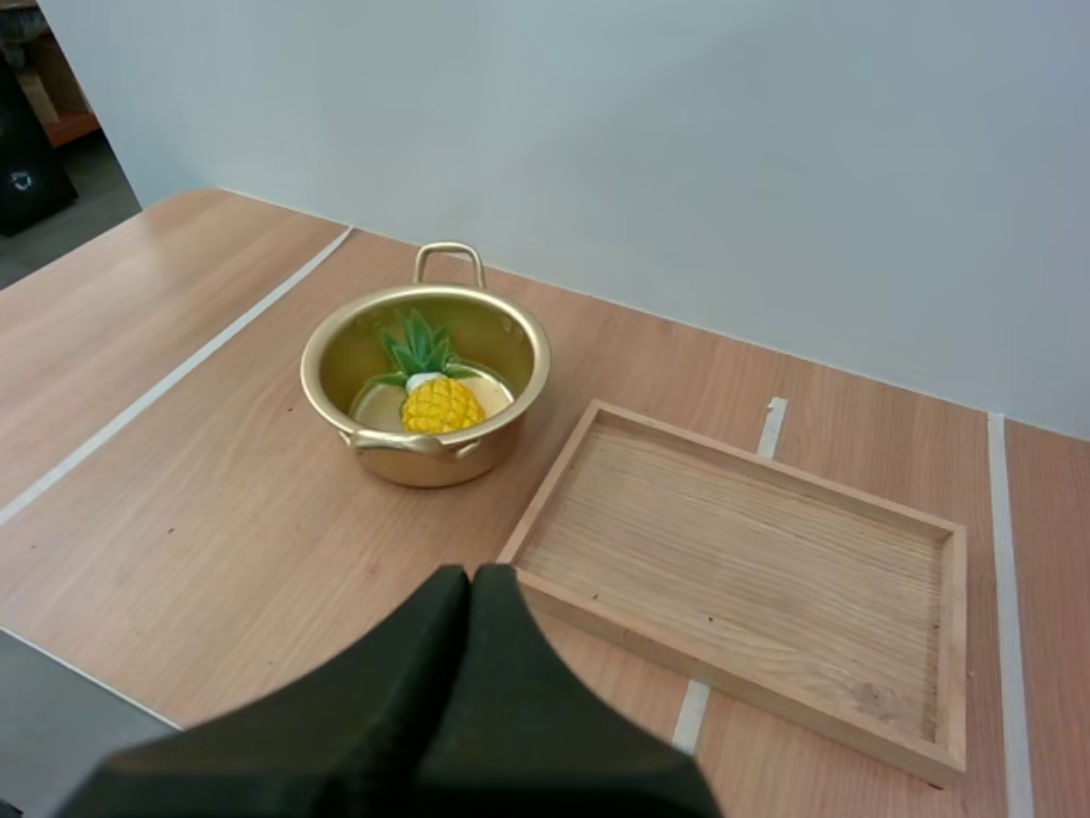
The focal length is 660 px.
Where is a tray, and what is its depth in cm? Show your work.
Location: (750, 578)
Edge pixels: (545, 479), (965, 662)
Size in the image = √((965 - 545)² + (662 - 479)²) = 458 px
True size ≈ 26.0 cm
Depth = focal length × true size / size in the image = 660 × 26.0 / 458 = 37.5 cm
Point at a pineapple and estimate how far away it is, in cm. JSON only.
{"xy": [438, 401], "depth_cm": 43.2}
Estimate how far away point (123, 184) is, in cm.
207.6
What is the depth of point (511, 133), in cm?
53.6
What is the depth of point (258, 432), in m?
0.484
